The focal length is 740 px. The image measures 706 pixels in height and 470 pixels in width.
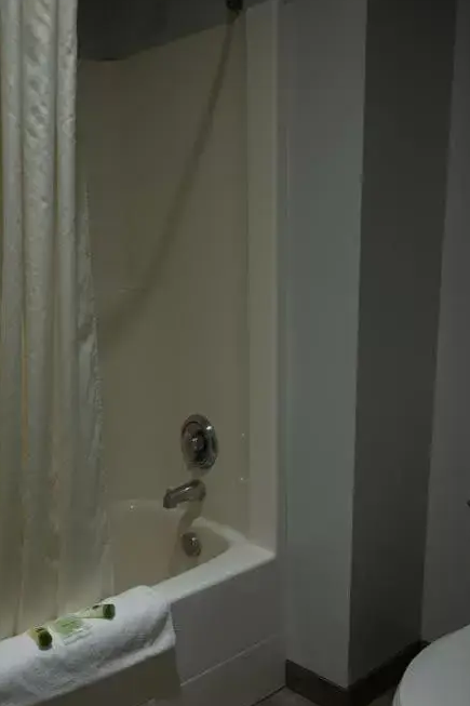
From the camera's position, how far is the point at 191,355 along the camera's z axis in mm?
2306

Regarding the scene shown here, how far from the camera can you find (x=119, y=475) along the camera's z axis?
2.52 m

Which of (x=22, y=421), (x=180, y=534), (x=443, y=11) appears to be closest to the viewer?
(x=22, y=421)

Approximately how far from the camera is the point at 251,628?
6.56 feet

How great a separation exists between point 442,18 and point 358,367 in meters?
0.89

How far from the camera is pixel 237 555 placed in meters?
2.03

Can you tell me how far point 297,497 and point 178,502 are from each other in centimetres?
43

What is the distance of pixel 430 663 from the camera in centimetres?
157

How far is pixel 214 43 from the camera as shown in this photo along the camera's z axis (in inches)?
81.3

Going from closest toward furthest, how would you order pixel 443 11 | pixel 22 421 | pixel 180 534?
pixel 22 421, pixel 443 11, pixel 180 534

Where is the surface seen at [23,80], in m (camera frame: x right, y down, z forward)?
(-0.39, -0.50, 1.43)

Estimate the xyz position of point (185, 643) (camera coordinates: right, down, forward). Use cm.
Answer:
(-13, 74, 182)

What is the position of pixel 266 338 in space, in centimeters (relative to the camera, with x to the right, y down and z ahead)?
(8, -4, 200)

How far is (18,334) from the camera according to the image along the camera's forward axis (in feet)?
4.83

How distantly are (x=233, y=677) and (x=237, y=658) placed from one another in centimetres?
5

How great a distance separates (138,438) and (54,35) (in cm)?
137

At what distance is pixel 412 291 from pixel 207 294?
607 mm

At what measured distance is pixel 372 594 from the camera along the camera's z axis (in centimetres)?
201

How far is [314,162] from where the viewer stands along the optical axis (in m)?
1.86

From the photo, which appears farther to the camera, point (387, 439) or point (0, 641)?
point (387, 439)

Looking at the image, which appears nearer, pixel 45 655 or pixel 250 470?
pixel 45 655

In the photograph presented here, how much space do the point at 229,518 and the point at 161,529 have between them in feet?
1.06
